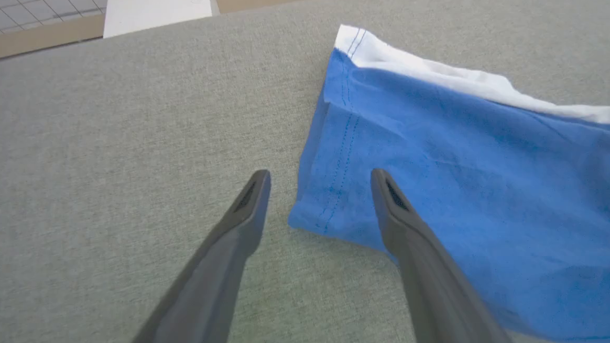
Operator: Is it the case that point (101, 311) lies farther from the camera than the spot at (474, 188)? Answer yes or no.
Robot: no
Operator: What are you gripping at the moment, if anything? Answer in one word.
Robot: Nothing
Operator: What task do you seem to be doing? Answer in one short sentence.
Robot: I seem to be handling or folding a piece of fabric.
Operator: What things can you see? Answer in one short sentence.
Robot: I can see a blue cloth with a white edge, a grey-beige surface, a white item at the top edge, and two dark gripper fingers.
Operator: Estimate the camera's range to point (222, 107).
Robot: 18.4 centimeters
